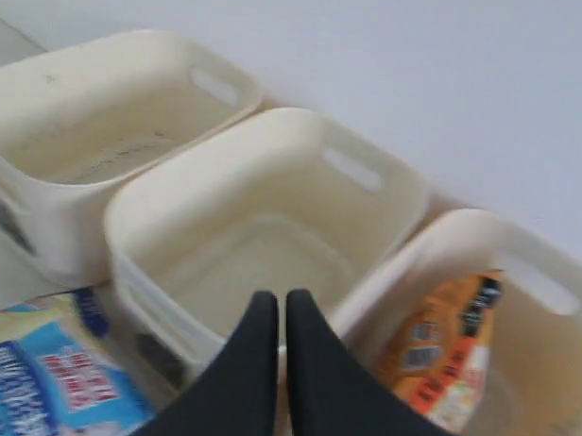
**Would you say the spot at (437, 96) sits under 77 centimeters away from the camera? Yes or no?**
yes

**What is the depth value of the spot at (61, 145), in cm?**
roughly 52 centimeters

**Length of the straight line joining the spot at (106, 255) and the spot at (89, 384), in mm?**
roughly 148 millimeters

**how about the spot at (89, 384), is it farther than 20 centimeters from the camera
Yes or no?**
yes

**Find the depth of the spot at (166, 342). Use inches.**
roughly 13 inches

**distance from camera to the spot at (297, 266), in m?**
roughly 0.50 meters

